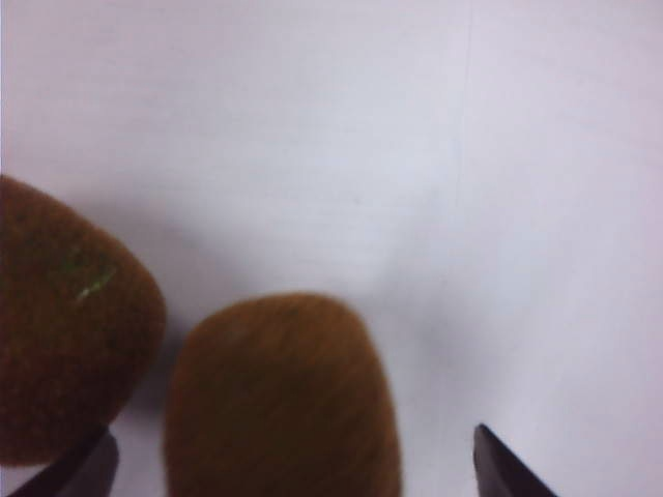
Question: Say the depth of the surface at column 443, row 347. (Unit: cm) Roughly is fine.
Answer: 14 centimeters.

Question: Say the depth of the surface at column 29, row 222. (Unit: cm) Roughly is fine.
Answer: 10 centimeters.

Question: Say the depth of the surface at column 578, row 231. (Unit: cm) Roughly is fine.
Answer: 15 centimeters.

